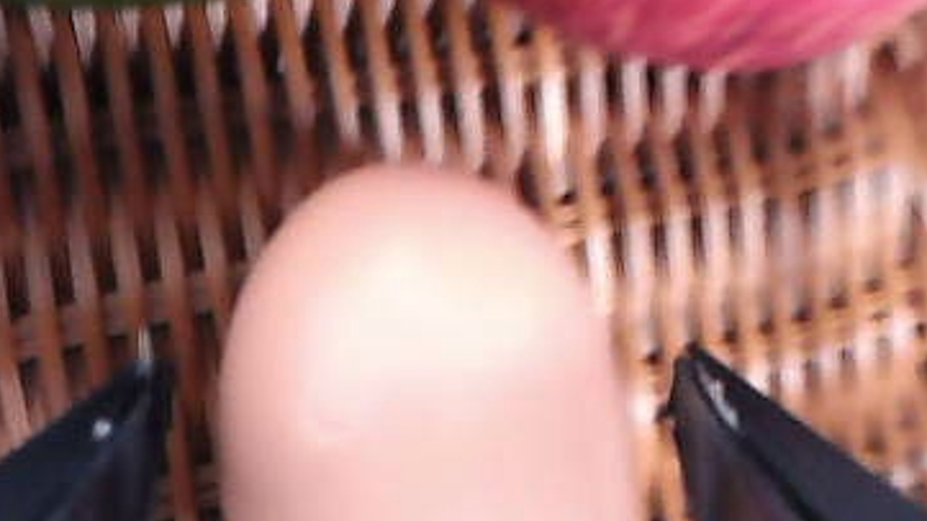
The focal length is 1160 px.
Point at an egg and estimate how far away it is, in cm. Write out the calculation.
Pixel: (427, 458)
Opposite edges: (219, 446), (630, 446)
Size in pixels = 630 - 219 = 411 px
Actual size: about 4.2 cm
Distance from the camera = focal length * actual size / size in pixels = 1160 * 4.2 / 411 = 11.9 cm
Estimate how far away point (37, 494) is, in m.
0.095
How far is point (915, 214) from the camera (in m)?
0.157
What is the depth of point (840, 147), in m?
0.156
